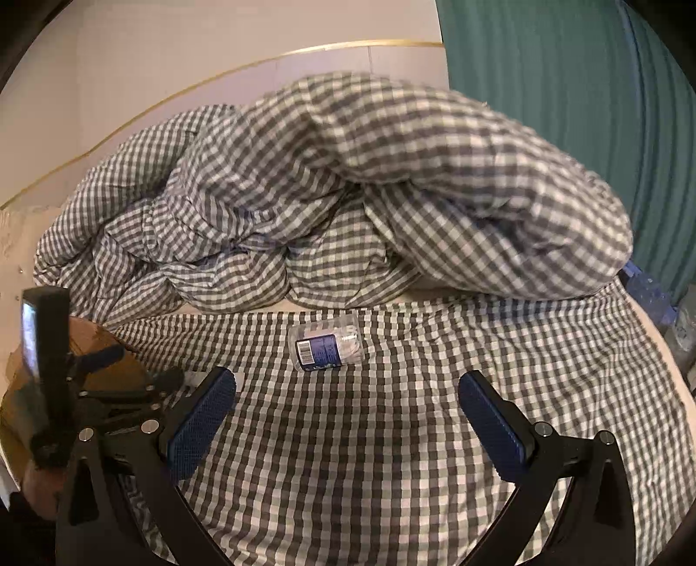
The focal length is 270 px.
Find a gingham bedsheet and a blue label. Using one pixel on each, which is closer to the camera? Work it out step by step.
Gingham bedsheet: pixel (351, 464), depth ~ 23.7 cm
Blue label: pixel (317, 352), depth ~ 31.2 cm
Depths: 23.7 < 31.2
Closer: gingham bedsheet
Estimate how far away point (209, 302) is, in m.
0.433
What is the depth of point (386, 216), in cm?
32.4
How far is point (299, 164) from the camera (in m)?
0.301
